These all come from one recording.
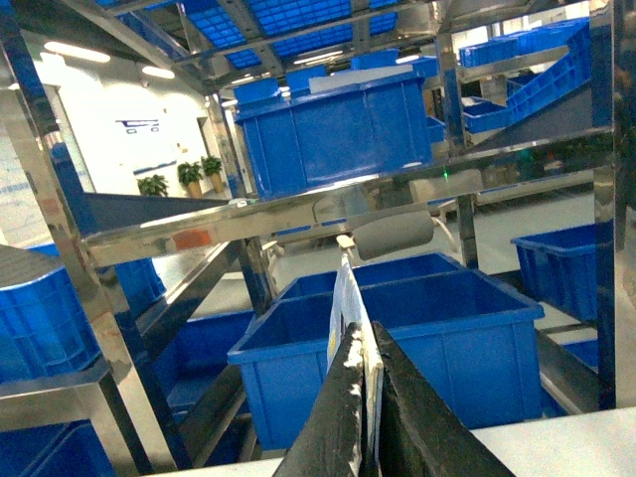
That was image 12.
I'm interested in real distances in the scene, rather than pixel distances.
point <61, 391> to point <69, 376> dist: 3.7 centimetres
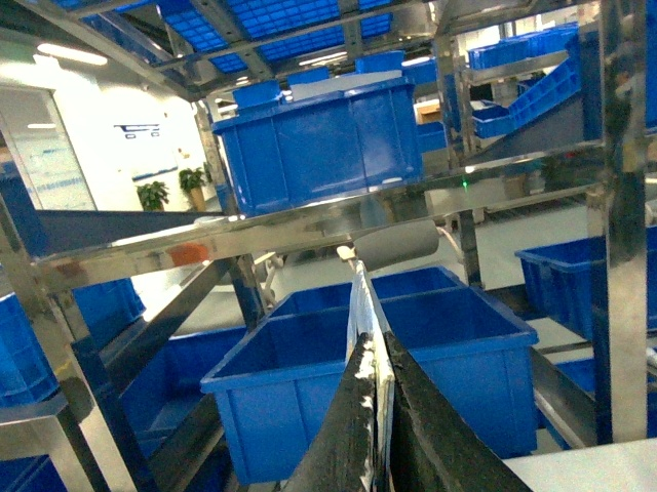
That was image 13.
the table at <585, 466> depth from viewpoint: 46.5 centimetres
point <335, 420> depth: 7.0 centimetres
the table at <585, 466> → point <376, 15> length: 83.8 centimetres
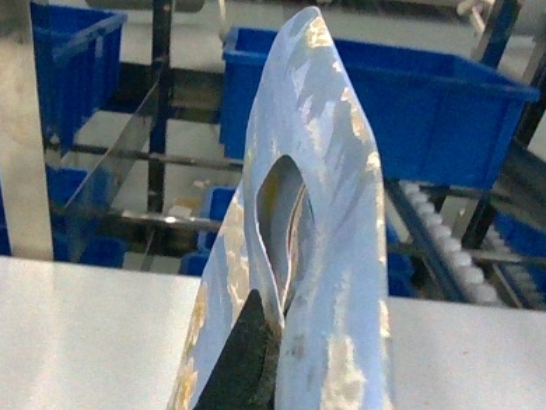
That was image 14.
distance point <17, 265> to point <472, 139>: 70.1 centimetres
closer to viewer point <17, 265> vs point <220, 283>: point <220, 283>
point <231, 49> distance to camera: 83.4 centimetres
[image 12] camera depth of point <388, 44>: 106.0 centimetres
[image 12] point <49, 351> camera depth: 60.2 centimetres
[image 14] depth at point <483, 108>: 87.2 centimetres
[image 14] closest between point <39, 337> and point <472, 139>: point <39, 337>
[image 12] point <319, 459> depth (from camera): 6.1 centimetres
